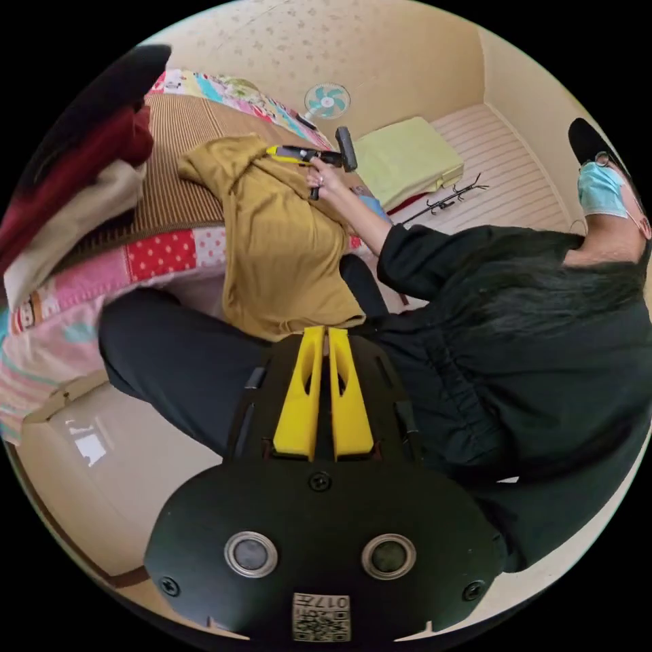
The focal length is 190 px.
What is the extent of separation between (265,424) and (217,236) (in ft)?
1.047

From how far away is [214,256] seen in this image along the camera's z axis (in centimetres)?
27.0

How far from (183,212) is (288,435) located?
0.345m

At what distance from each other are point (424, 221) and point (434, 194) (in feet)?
1.257

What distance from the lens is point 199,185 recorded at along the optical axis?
24.5 centimetres

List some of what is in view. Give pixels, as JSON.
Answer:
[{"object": "striped mat", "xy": [178, 171]}, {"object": "yellow long sleeve", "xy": [282, 250]}]

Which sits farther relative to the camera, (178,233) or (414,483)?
(178,233)

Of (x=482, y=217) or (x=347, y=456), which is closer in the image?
(x=347, y=456)

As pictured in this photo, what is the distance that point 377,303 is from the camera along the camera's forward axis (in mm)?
605

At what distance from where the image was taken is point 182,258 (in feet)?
0.739

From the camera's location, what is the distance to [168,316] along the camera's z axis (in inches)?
7.98

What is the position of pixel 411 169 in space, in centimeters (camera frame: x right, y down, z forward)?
(93.2, -180.7, 155.5)

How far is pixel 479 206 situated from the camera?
63.93 inches

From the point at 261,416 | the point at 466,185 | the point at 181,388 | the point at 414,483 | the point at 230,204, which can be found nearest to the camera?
the point at 414,483

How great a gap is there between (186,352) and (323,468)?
217 millimetres

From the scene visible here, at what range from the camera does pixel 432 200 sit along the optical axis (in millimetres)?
1856

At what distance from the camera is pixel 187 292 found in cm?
29.4

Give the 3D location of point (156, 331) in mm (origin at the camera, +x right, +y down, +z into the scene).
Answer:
(-213, -1, 182)
